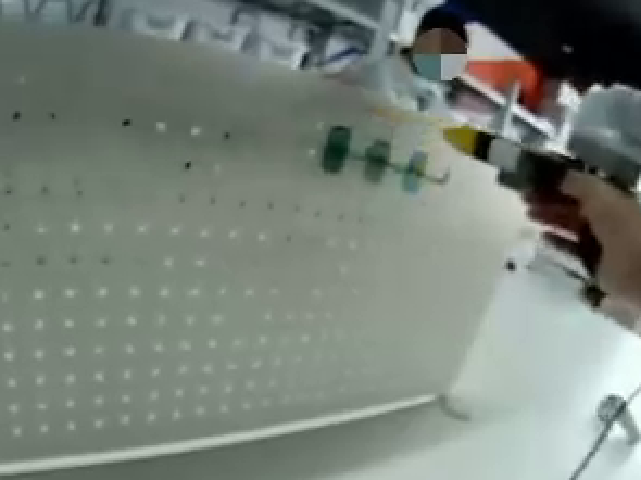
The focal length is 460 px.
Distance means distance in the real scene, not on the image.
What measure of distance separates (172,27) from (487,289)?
192.7 centimetres

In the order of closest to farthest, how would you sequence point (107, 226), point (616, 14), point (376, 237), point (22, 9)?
point (107, 226), point (376, 237), point (22, 9), point (616, 14)

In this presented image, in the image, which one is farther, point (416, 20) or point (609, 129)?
point (416, 20)

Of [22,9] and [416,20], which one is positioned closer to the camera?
[22,9]

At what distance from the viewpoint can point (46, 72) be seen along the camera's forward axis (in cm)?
25.3

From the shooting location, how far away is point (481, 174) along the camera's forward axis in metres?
0.531

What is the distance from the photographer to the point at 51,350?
1.028ft

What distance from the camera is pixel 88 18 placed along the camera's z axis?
2175 mm

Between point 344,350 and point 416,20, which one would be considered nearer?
point 344,350

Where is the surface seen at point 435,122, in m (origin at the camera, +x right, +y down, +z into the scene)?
(0.118, -0.125, 0.460)

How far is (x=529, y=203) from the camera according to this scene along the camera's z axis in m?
0.368

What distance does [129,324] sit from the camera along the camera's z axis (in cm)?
34.8

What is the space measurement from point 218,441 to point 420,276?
0.969ft

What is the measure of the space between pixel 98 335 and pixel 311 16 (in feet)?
9.381

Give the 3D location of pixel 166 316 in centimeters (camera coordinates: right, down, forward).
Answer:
(-12.8, 6.0, 36.5)

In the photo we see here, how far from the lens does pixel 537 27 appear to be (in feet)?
11.431

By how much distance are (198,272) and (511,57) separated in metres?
4.709

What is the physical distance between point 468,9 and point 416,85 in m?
2.485

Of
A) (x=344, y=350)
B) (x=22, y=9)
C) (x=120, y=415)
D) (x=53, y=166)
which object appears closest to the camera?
(x=53, y=166)

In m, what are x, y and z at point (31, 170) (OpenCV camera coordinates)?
(-0.192, -0.057, 0.268)

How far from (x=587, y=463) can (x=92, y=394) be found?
27.84 inches

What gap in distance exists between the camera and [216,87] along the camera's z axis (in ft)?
1.069

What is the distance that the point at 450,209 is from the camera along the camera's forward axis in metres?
0.521
